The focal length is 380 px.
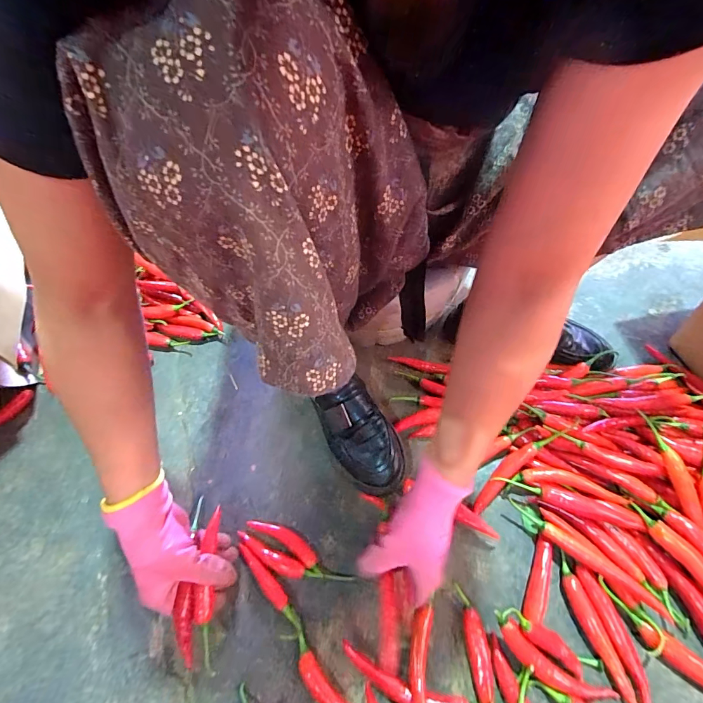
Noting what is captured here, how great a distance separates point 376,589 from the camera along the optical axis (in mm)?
421

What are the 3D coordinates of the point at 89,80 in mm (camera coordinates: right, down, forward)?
(-99, -102, 143)

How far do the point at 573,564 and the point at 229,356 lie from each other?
21.09 inches

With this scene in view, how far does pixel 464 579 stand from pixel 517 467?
0.481ft

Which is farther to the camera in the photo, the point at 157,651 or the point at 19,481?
the point at 19,481

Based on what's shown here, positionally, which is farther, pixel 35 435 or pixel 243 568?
pixel 35 435

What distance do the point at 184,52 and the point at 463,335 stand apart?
275 mm

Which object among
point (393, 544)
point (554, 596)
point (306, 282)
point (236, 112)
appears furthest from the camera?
point (554, 596)

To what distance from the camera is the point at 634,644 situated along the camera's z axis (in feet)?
1.270

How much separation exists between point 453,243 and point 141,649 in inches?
22.17

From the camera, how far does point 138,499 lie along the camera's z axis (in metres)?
0.362

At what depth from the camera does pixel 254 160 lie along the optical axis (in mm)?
150

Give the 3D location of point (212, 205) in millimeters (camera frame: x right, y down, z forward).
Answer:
(-59, -62, 160)

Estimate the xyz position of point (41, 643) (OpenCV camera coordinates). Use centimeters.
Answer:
(-34.4, 32.4, 42.0)

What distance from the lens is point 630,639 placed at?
15.29 inches

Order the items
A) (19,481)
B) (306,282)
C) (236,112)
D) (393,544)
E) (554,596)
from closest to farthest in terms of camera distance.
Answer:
(236,112) < (306,282) < (393,544) < (554,596) < (19,481)

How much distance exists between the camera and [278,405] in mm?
554

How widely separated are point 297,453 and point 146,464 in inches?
7.86

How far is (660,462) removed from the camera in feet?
1.501

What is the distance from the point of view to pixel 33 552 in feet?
1.541

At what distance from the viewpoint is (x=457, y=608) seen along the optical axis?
423mm

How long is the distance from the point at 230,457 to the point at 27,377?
1.222ft

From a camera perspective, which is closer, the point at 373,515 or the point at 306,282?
the point at 306,282
